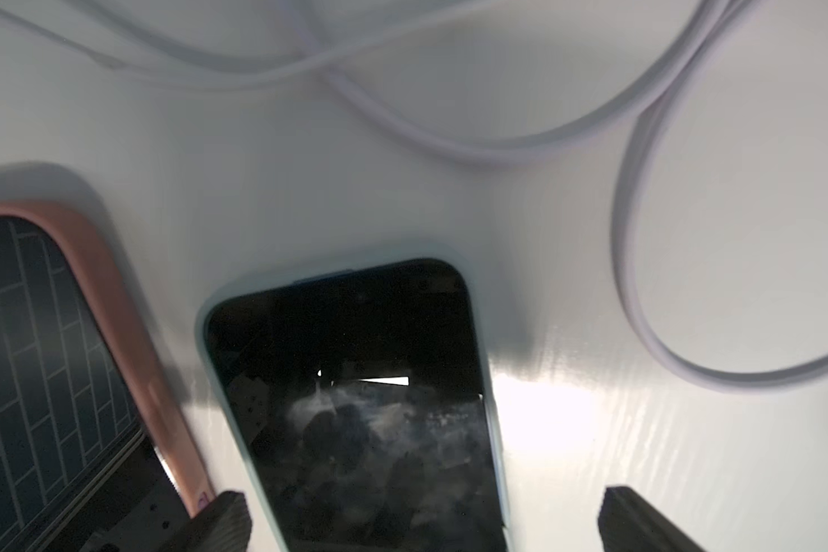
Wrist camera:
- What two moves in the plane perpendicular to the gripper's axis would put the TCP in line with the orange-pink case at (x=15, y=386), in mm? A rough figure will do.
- Move the gripper 104 millimetres left and 21 millimetres up.
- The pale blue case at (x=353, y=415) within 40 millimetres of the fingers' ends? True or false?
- true
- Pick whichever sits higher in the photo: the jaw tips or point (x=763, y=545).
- In the photo, the jaw tips appear higher than point (x=763, y=545).
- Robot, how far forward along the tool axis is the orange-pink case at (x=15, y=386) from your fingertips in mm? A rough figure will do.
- The orange-pink case at (x=15, y=386): 10 millimetres.
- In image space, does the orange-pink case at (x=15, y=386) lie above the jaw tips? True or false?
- True.
